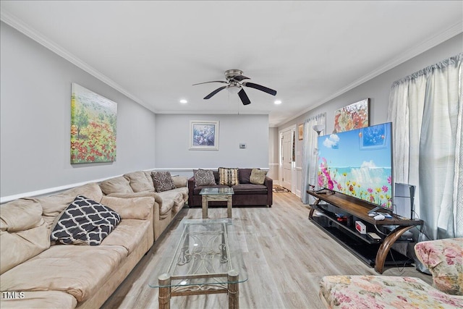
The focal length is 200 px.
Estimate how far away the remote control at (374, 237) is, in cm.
229.5
